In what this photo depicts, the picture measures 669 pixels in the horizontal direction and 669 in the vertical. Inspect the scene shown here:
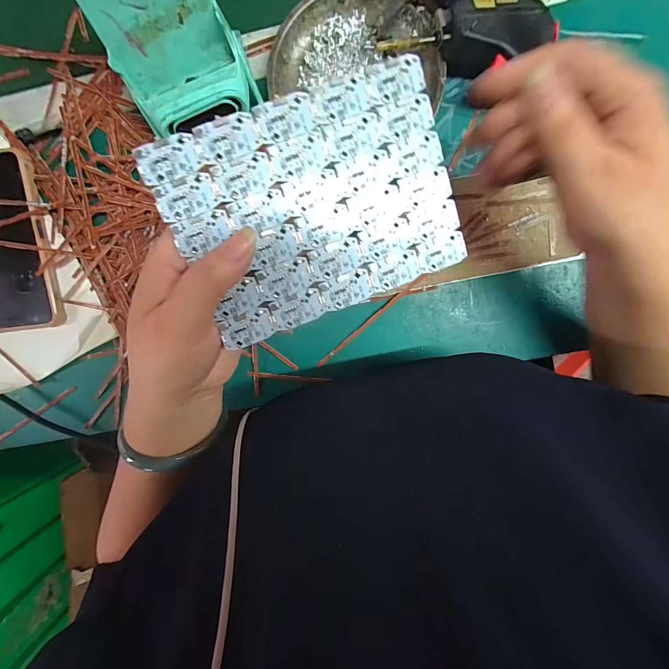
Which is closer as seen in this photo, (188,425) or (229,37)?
(188,425)

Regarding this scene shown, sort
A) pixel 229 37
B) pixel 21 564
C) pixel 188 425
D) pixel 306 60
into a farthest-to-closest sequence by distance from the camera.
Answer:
pixel 21 564
pixel 306 60
pixel 229 37
pixel 188 425

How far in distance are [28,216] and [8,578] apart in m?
0.62

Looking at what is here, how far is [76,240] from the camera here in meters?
0.31

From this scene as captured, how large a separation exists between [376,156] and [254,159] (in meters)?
0.06

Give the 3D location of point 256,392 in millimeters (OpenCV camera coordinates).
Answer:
(-79, 59, 329)

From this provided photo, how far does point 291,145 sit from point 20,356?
1.174 feet

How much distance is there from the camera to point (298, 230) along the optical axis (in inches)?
6.82

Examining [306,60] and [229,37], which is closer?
[229,37]

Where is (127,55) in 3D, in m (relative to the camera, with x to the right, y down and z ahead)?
(-0.154, -0.206, 0.242)

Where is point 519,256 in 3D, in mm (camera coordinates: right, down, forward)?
(165, -70, 291)

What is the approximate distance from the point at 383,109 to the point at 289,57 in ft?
0.61

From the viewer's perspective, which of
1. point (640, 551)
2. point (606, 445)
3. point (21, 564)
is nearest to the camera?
point (640, 551)

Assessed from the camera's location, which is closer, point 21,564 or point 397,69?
point 397,69

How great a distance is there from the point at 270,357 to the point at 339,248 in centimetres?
17.2

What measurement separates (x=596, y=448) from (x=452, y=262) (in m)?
0.12

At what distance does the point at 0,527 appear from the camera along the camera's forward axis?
528 mm

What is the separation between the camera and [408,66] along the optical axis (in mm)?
165

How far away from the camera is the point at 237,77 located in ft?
0.84

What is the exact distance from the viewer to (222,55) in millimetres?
260

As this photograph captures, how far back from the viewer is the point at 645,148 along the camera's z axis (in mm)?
156

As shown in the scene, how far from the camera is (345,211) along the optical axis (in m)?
0.17

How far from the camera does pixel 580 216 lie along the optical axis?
176 mm
